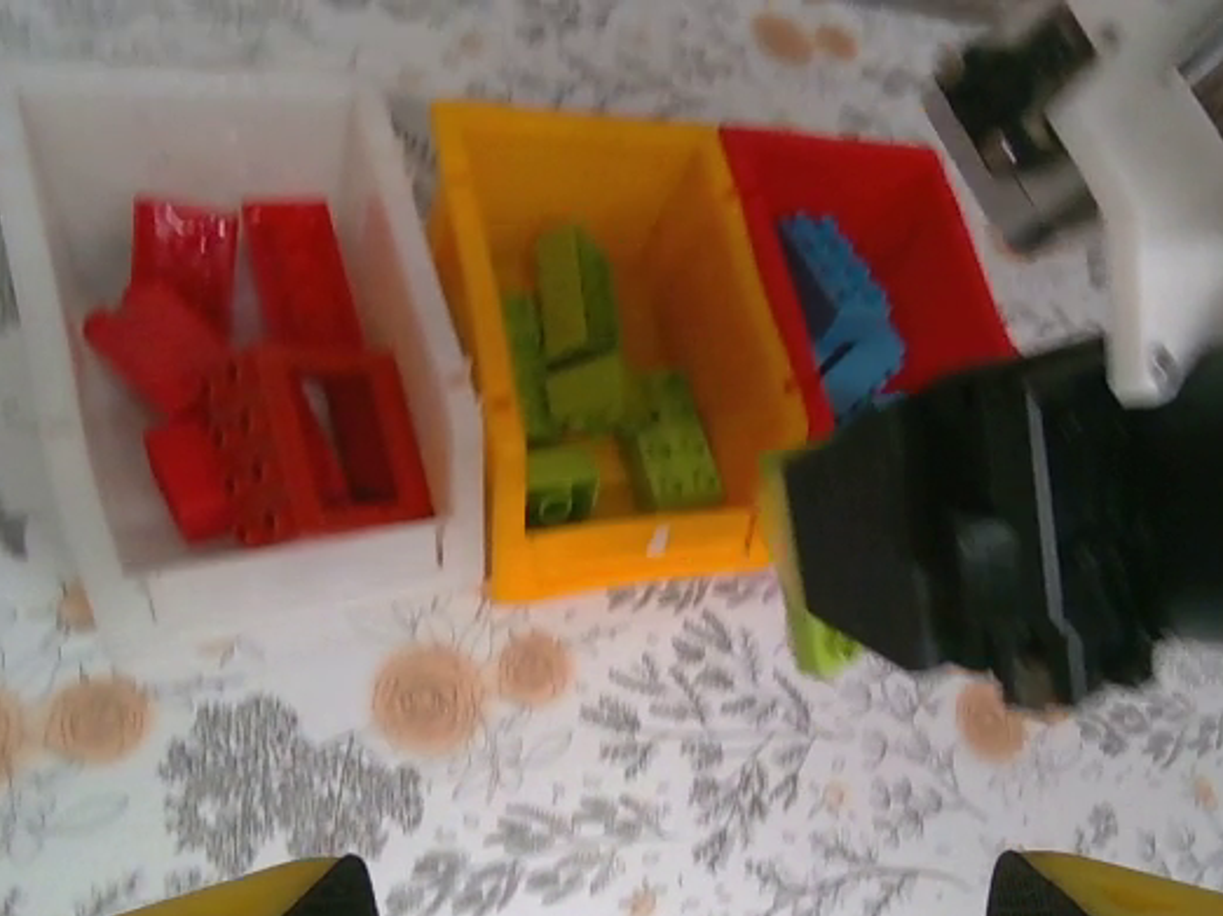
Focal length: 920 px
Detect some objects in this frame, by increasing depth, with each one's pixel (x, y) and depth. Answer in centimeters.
red toy block: [258, 418], 28.5 cm
red toy block: [183, 462], 30.0 cm
red toy block: [167, 352], 30.3 cm
red toy block: [190, 249], 33.0 cm
red toy block: [301, 279], 34.4 cm
yellow plastic bin: [659, 197], 39.7 cm
blue toy block: [839, 301], 40.6 cm
red plastic bin: [896, 202], 43.8 cm

